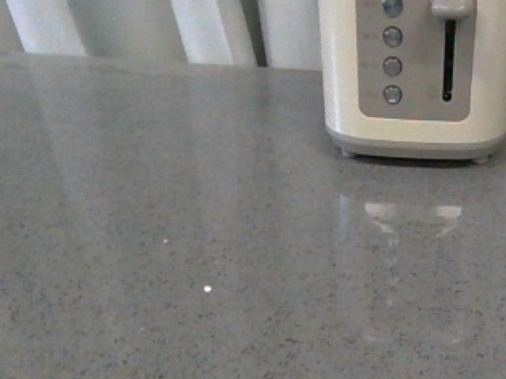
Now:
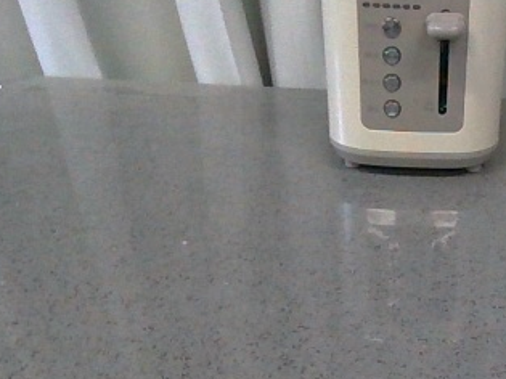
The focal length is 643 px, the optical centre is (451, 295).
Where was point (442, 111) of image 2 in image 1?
[447, 98]
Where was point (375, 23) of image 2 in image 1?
[374, 0]
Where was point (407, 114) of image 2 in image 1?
[408, 101]
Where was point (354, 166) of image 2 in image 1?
[351, 156]
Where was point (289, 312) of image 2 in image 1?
[277, 322]
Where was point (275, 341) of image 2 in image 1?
[259, 356]
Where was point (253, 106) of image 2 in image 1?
[244, 88]
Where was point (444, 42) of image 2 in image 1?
[450, 22]
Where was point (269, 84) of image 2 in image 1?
[262, 64]
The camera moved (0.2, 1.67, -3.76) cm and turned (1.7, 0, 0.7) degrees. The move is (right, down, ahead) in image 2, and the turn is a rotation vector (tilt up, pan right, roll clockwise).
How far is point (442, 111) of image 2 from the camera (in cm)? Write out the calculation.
Same point in image 1: (447, 98)
Lens distortion: small
Corrected for the turn = (447, 98) rotated by (-1.7, 0, -0.7) degrees = (445, 119)
Disparity in y = 119 - 111 = 8 px, too small to triangulate
Estimated depth: about 53.8 cm
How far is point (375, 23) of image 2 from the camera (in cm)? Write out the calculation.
Same point in image 1: (374, 0)
Lens distortion: small
Corrected for the turn = (374, 0) rotated by (-1.7, 0, -0.7) degrees = (372, 24)
Disparity in x = 372 - 375 = -3 px, too small to triangulate
Estimated depth: about 49.7 cm
